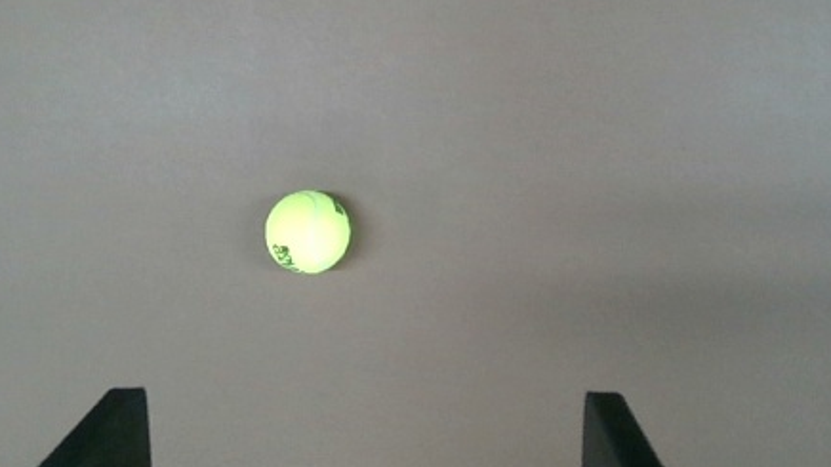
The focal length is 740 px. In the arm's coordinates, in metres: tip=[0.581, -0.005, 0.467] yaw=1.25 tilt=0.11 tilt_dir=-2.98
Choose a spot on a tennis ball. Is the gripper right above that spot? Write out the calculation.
Tennis ball: pixel (305, 223)
Going straight down, the gripper lands at: (430, 231)
Gap right in the picture ≈ -0.097 m
Gap up in the picture ≈ 0.012 m
Picture right, in the arm's axes = (cos(yaw), sin(yaw)) = (cos(1.25), sin(1.25)) = (0.315, 0.949)
Picture up, in the arm's axes = (-sin(yaw), cos(yaw)) = (-0.949, 0.315)
Move = gap right × picture right + gap up × picture up = -0.097 × (0.315, 0.949) + 0.012 × (-0.949, 0.315) = (-0.042, -0.088) m
New position = tip + move = (0.581, -0.005) + (-0.042, -0.088) = (0.539, -0.093) m
Distance to move = √((-0.042)² + (-0.088)²) = 0.098 m
Lined up (within 0.02 m)? 0.098 ≥ 0.02, so no
